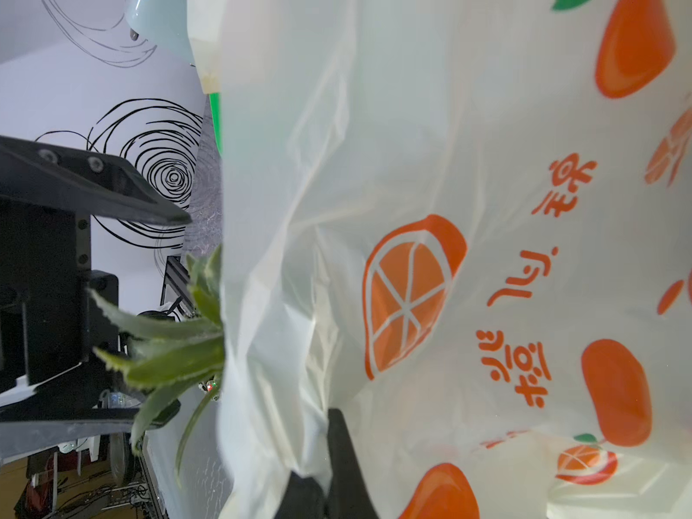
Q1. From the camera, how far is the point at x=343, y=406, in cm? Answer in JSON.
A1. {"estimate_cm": 9.8}

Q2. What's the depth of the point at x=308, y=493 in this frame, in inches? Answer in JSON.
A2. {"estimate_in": 2.4}

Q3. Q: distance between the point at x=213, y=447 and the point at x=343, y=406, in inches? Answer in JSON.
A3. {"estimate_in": 21.3}

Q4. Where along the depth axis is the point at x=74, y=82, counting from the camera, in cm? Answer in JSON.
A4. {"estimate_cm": 49.2}

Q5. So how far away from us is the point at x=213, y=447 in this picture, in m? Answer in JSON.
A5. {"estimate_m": 0.504}

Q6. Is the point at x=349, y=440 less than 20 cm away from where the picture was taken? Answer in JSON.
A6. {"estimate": true}

